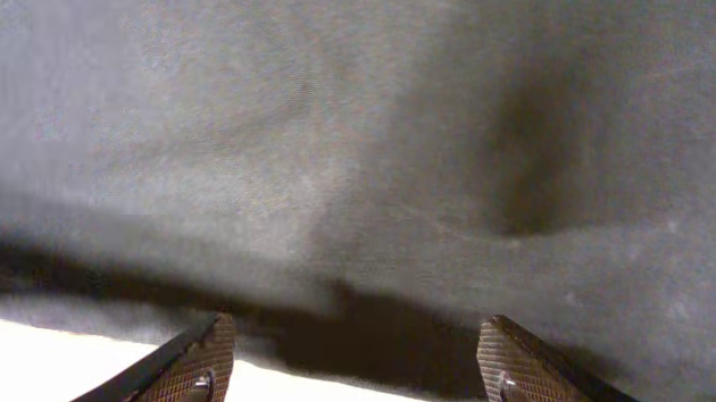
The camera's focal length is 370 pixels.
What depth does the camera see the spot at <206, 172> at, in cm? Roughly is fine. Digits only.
14
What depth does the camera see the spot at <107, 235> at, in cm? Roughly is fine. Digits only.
17
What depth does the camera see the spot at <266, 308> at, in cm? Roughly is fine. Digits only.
16
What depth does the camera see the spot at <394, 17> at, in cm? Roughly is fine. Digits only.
11
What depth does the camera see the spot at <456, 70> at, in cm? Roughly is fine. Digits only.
11
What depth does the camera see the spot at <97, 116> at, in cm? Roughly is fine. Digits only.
14
